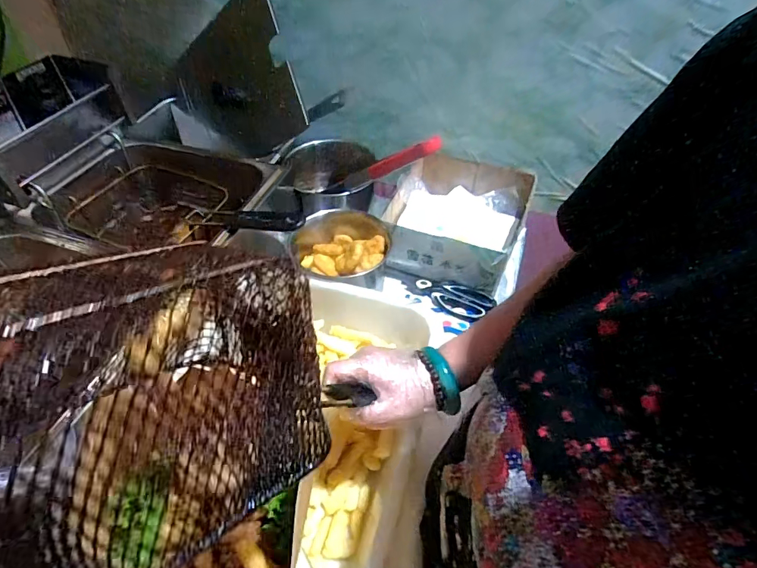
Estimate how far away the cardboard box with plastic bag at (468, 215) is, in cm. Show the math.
Opposite edges: (388, 203), (518, 236)
True size ≈ 23.7 cm
Size in the image = √((518 - 388)² + (236 - 203)²) = 134 px
Focal length ≈ 440 px
Depth = focal length · true size / size in the image = 440 · 23.7 / 134 = 77.8 cm
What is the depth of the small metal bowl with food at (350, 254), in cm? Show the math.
Opposite edges: (291, 246), (390, 246)
True size ≈ 15.9 cm
Size in the image = 390 - 291 = 99 px
Depth = focal length · true size / size in the image = 440 · 15.9 / 99 = 70.7 cm
